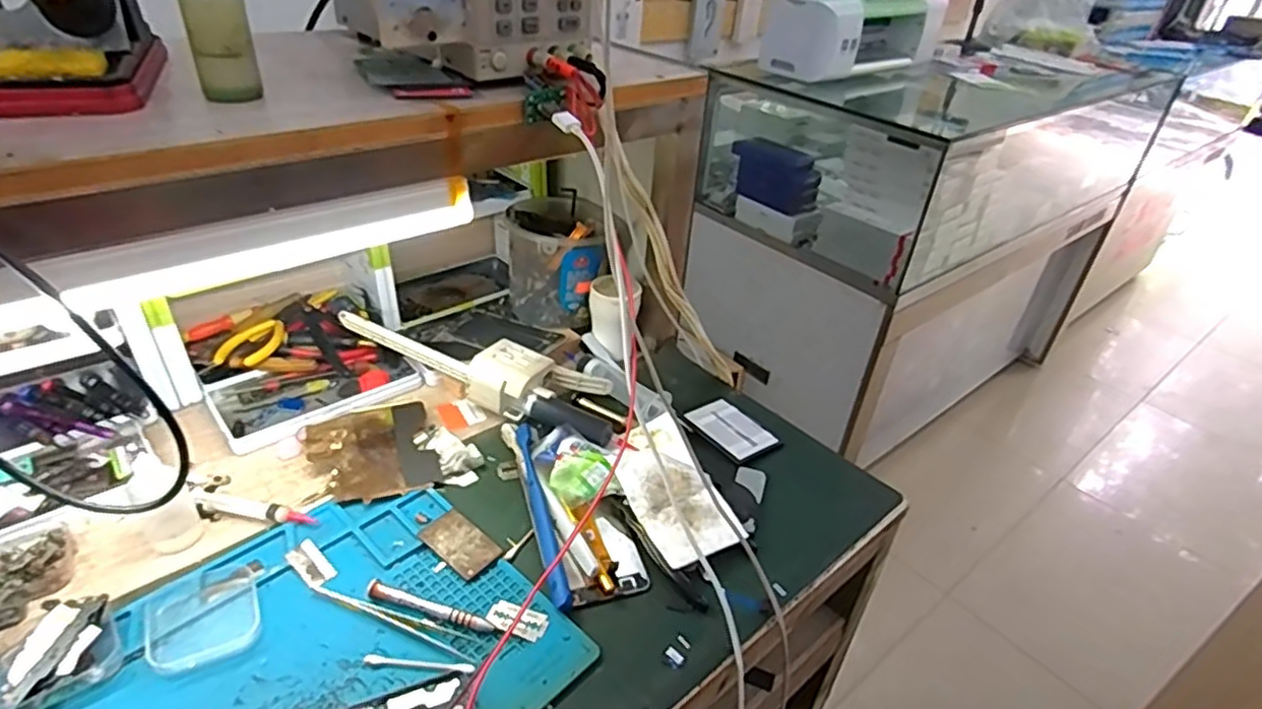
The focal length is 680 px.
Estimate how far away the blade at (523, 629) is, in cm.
47.3
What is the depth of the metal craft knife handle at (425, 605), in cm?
46.8
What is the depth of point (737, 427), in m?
0.649
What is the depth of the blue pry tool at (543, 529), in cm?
54.1
